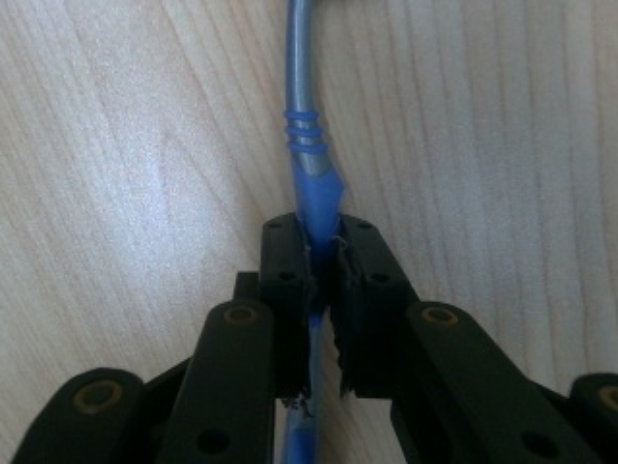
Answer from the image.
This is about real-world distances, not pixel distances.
Input: How far off is pixel (x=445, y=186) from pixel (x=112, y=74)? Use a full sentence.
Output: From pixel (x=112, y=74) to pixel (x=445, y=186) it is 3.3 inches.
Input: Give me the range from the camera to pixel (x=369, y=368). Use a full sentence.
Output: The camera sees pixel (x=369, y=368) at a depth of 3.1 inches.
Input: Is pixel (x=313, y=207) nearer than 6 inches to the camera or not? (yes/no)
Output: Yes
Input: What's the camera depth reading for pixel (x=112, y=74)? Use a full sentence.
Output: From the lens, pixel (x=112, y=74) is about 3.6 inches away.
